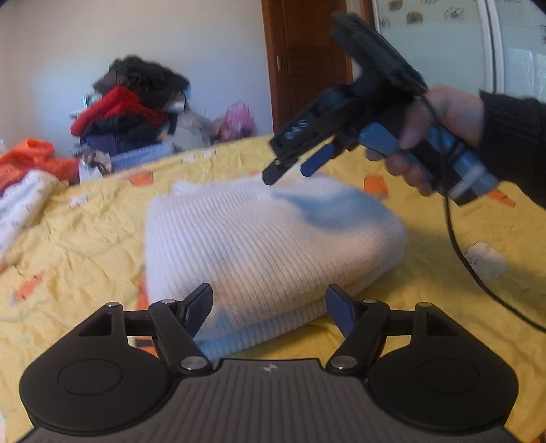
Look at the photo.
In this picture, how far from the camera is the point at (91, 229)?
~35.7cm
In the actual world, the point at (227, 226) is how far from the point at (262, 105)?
~235.2cm
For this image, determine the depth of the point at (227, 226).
~21.1cm
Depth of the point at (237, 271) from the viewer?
~17.0cm
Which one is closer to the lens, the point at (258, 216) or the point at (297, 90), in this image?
the point at (258, 216)
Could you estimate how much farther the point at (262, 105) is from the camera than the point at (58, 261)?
~197.8cm
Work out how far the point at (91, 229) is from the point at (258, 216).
~31.9cm
